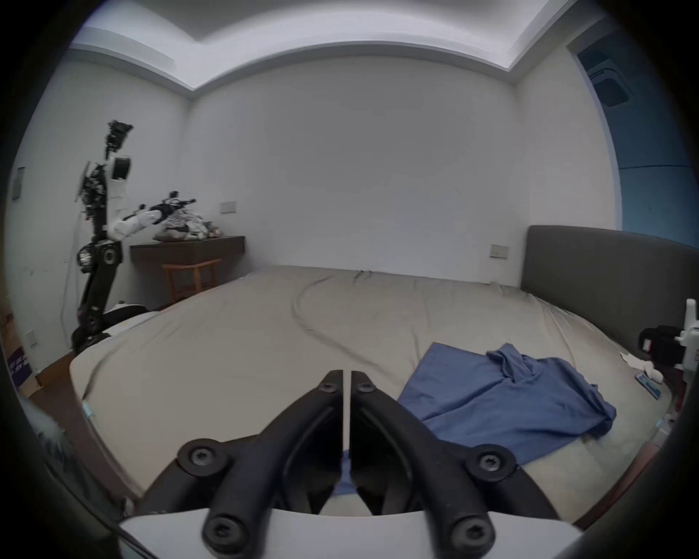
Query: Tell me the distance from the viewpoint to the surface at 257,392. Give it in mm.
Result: 342
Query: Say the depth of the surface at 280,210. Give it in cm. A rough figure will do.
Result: 144
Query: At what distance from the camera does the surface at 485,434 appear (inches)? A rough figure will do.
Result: 10
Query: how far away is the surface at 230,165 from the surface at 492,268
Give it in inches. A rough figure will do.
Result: 89
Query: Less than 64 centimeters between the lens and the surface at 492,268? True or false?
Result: false
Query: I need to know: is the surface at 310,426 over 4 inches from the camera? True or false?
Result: false
